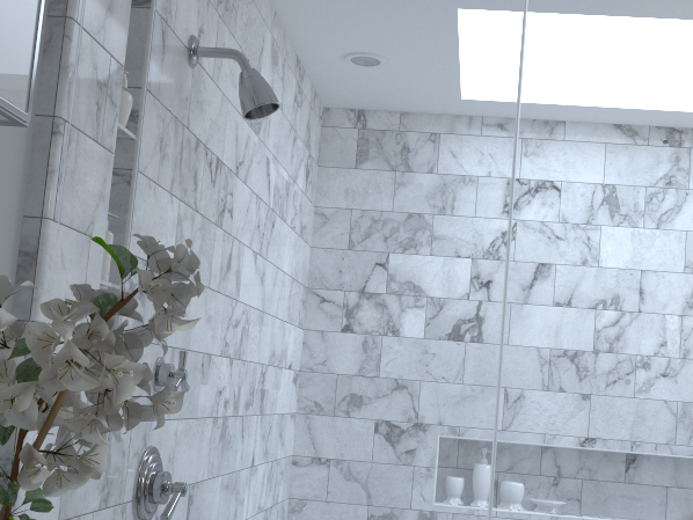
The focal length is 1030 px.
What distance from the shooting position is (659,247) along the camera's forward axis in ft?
20.2

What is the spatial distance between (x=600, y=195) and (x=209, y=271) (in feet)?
8.36

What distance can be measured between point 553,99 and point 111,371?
583cm

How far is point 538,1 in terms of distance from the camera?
607cm

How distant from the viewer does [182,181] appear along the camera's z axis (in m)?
5.51

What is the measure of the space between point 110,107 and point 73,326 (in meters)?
4.47

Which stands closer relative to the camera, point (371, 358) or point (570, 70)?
point (371, 358)

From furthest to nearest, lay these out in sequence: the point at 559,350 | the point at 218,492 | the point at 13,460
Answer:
the point at 559,350 > the point at 218,492 > the point at 13,460

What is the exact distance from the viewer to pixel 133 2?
5.78m

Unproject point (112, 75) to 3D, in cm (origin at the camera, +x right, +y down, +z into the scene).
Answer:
(-122, -96, 547)

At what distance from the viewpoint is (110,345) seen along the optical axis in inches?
45.4

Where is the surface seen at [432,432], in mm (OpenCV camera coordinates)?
(493, 986, 5827)

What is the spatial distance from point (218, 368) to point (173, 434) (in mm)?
530

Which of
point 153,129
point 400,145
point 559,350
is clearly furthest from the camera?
point 400,145

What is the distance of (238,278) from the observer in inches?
223

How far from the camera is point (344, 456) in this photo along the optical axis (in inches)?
231

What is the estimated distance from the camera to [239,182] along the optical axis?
19.3 feet

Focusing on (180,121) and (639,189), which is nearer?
(180,121)

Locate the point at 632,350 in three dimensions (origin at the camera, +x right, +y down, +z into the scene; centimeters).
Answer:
(165, 52, 584)

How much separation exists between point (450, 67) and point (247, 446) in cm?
275

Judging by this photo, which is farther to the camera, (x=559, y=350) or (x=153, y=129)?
(x=559, y=350)

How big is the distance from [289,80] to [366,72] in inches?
20.5

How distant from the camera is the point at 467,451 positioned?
5811mm
